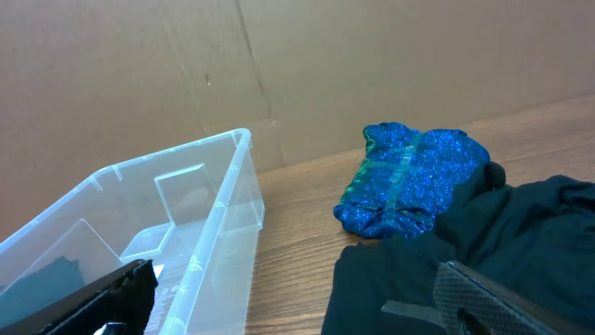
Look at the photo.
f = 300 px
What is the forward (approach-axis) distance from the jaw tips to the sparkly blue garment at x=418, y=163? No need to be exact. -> 30 cm.
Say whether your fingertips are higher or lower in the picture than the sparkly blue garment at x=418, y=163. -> Lower.
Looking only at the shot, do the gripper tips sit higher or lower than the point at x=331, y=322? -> Higher.
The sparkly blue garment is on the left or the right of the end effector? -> Right.
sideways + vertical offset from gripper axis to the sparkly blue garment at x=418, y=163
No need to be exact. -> 16 cm to the right, then 9 cm down.
